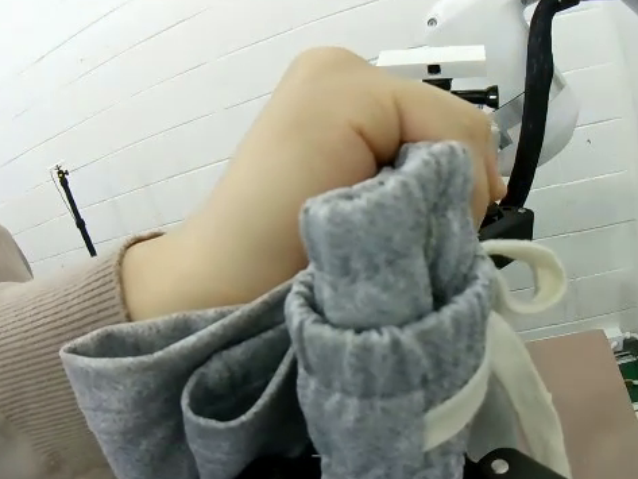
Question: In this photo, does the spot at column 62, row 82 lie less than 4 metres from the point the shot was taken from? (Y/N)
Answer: Y

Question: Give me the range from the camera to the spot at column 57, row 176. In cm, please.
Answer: About 169.4 centimetres.

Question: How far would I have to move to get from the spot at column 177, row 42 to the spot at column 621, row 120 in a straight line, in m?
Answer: I get 1.623 metres.

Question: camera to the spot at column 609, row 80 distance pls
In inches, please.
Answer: That's 52.3 inches.

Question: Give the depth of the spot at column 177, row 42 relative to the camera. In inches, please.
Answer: That's 67.8 inches.

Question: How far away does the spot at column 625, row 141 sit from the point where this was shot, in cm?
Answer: 138.1 centimetres.

